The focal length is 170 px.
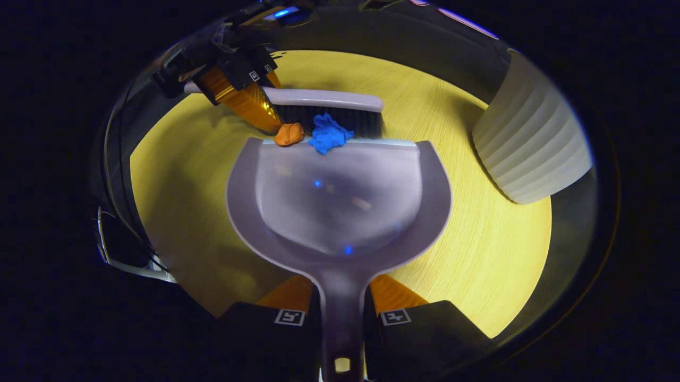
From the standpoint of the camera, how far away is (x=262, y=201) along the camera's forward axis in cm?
16.0

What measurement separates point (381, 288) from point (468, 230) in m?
0.143

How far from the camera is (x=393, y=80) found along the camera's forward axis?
27.7 cm

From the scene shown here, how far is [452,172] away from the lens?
189mm

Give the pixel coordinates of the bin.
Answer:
(534, 142)

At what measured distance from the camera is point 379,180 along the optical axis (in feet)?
0.542

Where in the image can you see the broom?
[324,97]

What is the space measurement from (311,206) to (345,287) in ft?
0.293

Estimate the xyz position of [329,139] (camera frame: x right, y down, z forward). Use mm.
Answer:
(-12, -66, 167)

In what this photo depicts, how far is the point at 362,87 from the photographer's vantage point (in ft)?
0.852

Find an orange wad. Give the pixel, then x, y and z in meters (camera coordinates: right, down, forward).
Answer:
(288, 135), at (-0.057, -0.074, 0.168)

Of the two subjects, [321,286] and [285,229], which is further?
[285,229]

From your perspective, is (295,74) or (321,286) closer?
(321,286)

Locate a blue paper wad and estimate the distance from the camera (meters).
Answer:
[328,133], 0.166 meters

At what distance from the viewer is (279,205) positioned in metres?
0.159

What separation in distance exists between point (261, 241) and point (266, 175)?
0.271 ft

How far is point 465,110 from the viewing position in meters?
0.248

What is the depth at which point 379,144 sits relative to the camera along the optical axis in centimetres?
17.5

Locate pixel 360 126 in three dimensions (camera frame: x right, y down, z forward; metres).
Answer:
(0.022, -0.085, 0.171)

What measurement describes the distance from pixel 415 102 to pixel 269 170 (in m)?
0.277

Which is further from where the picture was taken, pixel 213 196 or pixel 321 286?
pixel 213 196

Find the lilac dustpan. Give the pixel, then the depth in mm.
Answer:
(340, 201), 160 mm
